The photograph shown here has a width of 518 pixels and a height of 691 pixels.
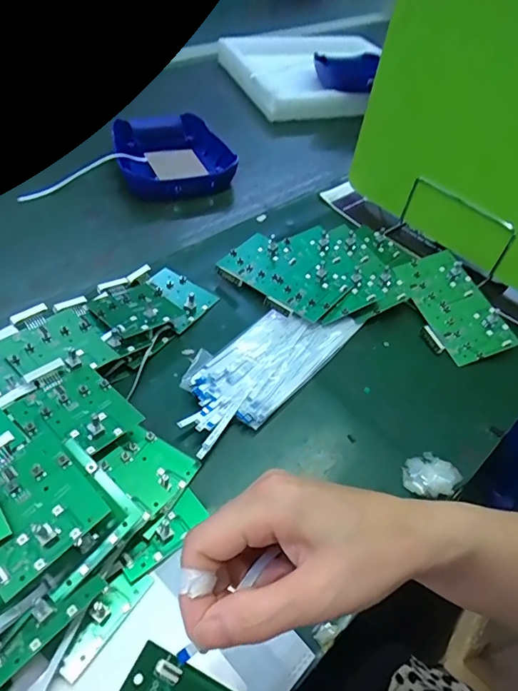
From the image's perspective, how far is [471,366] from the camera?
52.1 cm

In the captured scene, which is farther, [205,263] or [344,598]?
[205,263]

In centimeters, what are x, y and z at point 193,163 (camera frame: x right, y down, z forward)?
(-10.2, -28.5, 73.7)

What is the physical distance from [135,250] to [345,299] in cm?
27.7

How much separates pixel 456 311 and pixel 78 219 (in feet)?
1.67

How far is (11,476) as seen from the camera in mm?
320

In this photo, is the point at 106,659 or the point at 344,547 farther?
the point at 106,659

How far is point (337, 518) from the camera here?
0.666ft

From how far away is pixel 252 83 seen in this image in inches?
38.64

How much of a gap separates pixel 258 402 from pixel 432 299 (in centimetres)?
27.3

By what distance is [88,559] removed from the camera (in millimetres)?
315

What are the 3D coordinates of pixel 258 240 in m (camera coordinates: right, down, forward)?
(0.000, -0.137, 0.616)

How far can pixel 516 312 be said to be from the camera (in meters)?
0.64

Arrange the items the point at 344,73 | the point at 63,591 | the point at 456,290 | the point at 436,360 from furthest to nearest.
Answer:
the point at 344,73
the point at 456,290
the point at 436,360
the point at 63,591

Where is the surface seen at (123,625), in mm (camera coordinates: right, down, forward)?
(-93, 192, 324)

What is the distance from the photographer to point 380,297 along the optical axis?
1.833ft

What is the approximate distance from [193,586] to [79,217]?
0.57m

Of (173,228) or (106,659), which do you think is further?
(173,228)

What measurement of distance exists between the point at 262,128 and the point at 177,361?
25.38 inches

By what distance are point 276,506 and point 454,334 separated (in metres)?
0.41

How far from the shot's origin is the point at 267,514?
20.3 cm

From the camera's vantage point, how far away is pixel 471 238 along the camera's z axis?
26.31 inches

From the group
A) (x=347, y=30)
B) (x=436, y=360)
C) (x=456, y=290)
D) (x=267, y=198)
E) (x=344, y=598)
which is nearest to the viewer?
(x=344, y=598)
